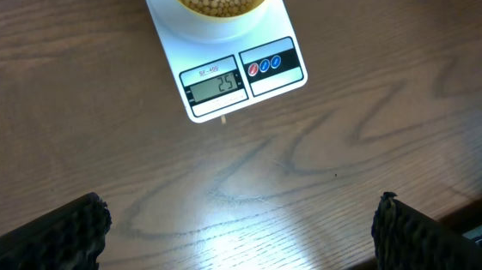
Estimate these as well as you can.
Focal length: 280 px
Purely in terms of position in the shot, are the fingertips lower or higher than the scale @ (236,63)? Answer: lower
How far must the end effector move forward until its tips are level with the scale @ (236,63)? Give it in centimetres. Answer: 25.2 cm
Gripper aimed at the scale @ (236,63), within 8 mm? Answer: no
